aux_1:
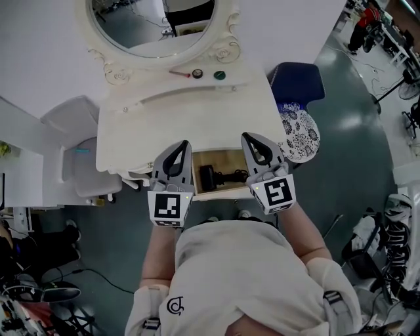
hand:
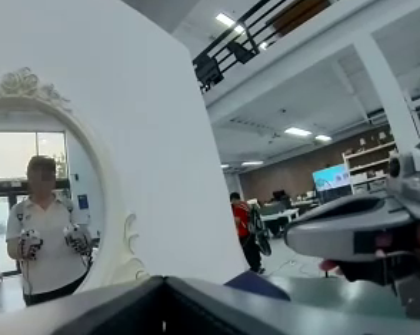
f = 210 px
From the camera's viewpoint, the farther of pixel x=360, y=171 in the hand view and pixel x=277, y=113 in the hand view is pixel x=360, y=171 in the hand view.
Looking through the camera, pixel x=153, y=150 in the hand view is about 0.7 m away.
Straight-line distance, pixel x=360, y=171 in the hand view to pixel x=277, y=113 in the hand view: 3.2 m.
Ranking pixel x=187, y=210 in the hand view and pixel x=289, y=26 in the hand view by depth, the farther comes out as pixel x=289, y=26 in the hand view.
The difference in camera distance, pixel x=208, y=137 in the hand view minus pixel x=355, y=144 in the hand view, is -4.3 m.
